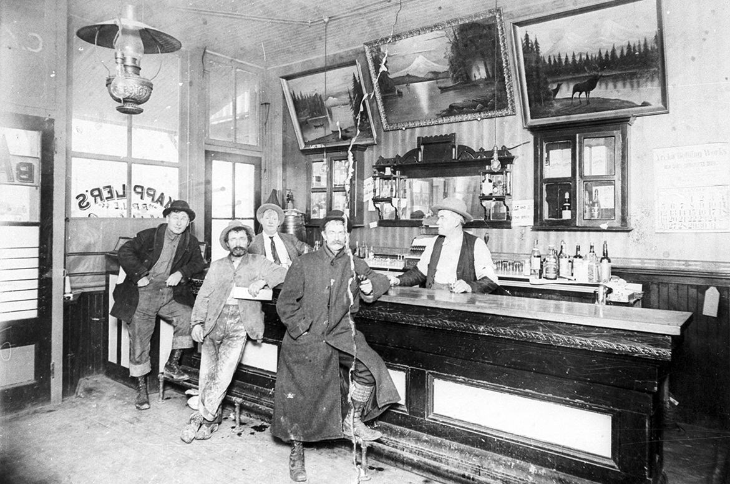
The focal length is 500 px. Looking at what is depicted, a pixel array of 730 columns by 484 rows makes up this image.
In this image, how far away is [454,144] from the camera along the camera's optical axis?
5508mm

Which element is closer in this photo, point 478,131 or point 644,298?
point 644,298

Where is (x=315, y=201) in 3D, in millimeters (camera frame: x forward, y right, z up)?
(6648, -663, 542)

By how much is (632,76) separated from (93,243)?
17.0 ft

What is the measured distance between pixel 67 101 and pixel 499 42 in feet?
13.6

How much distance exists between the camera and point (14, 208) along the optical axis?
3787 millimetres

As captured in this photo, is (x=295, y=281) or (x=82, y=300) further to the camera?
(x=82, y=300)

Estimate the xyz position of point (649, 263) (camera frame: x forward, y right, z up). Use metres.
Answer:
(4.46, 2.55, -0.20)

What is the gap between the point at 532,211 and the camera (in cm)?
509

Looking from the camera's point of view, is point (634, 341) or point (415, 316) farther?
point (415, 316)

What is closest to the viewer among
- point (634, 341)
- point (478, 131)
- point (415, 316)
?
point (634, 341)

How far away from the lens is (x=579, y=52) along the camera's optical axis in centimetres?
454

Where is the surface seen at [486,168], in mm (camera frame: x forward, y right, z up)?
(5258, 1289, 772)

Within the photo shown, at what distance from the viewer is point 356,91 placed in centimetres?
610

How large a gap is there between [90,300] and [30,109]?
1766 millimetres

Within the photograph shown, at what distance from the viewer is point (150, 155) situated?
17.2 feet

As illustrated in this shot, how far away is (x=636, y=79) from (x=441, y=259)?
7.81 ft

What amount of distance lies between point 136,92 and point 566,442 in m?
3.17

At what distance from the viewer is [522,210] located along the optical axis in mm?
5152

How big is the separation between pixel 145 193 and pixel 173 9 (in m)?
1.87

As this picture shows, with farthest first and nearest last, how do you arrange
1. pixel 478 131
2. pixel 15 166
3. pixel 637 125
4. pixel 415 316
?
1. pixel 478 131
2. pixel 637 125
3. pixel 15 166
4. pixel 415 316

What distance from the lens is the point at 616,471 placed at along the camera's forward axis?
85.5 inches

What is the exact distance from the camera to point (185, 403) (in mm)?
4020
